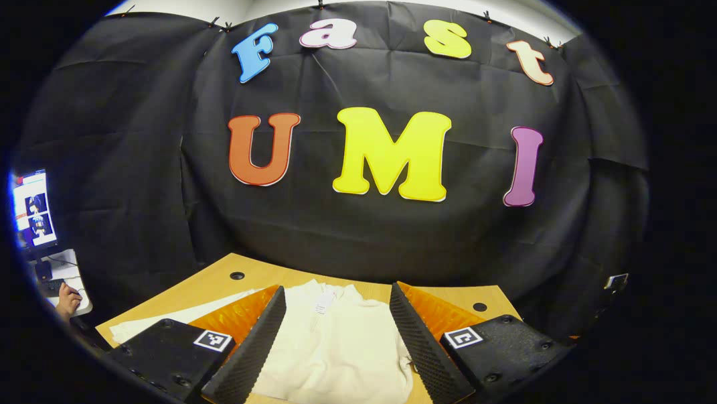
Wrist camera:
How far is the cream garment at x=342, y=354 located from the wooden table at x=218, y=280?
509 mm.

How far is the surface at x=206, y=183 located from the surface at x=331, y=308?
741 mm.

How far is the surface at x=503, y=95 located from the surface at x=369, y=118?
482 mm.

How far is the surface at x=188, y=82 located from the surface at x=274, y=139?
618 mm.

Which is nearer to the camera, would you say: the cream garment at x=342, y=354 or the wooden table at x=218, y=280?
The cream garment.

